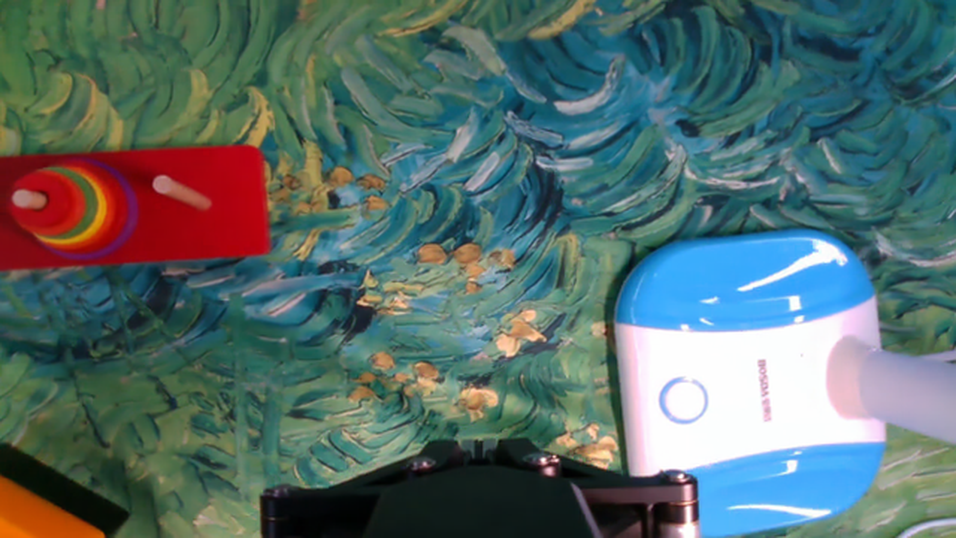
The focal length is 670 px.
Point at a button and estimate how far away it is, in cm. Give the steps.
Pixel: (681, 395)
Endpoints: (660, 400), (707, 400)
Size in the image = 707 − 660 = 47 px
True size ≈ 2.6 cm
Distance from the camera = focal length × true size / size in the image = 670 × 2.6 / 47 = 37.1 cm
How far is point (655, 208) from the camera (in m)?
0.406
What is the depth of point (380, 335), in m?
0.384
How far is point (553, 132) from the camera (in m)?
0.397
